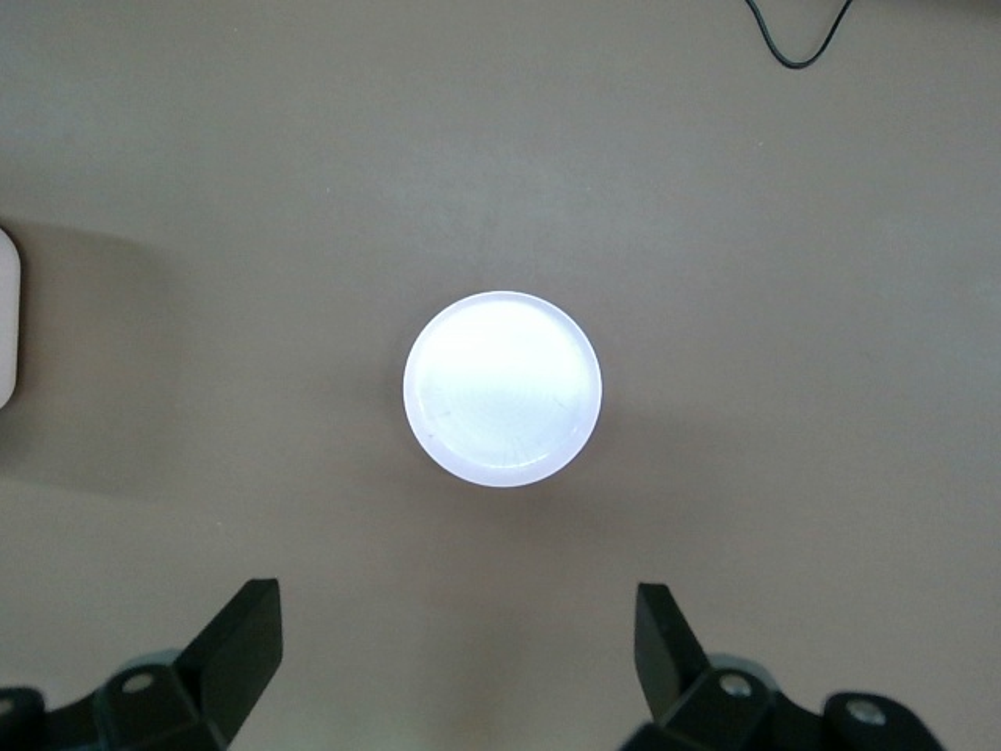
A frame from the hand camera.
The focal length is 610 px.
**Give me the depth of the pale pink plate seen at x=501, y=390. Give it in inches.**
23 in

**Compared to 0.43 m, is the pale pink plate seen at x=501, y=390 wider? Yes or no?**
no

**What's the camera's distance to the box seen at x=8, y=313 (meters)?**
0.57 m

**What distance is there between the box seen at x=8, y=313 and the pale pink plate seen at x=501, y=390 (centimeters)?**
47 cm

